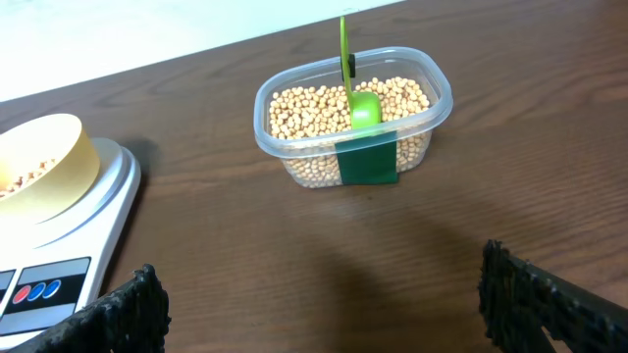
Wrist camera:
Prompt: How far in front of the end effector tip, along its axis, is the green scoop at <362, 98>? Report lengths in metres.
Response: 0.207 metres

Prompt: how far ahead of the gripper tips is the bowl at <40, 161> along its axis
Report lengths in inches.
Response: 9.5 inches

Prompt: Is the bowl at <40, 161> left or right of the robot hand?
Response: left

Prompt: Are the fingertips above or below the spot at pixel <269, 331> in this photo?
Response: above

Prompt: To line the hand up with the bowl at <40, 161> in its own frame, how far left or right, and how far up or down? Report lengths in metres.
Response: left 0.293 metres, down 0.056 metres

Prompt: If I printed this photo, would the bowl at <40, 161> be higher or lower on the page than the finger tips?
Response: higher

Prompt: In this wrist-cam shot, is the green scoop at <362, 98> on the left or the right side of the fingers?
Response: right

